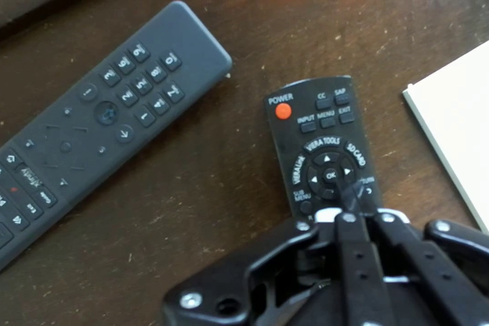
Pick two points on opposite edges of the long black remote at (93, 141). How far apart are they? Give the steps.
Actual size ≈ 4.5 cm
Endpoints: (57, 100), (117, 169)
Size in pixels = √((117 - 57)² + (169 - 100)²) = 91 px
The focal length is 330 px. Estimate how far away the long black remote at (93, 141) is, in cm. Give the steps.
Distance from the camera = focal length · actual size / size in pixels = 330 · 4.5 / 91 = 16.3 cm
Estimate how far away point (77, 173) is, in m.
0.17
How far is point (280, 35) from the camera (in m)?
0.20
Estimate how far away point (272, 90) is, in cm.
19.6
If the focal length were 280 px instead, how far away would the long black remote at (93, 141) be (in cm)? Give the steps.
Distance from the camera = focal length · actual size / size in pixels = 280 · 4.5 / 91 = 13.8 cm
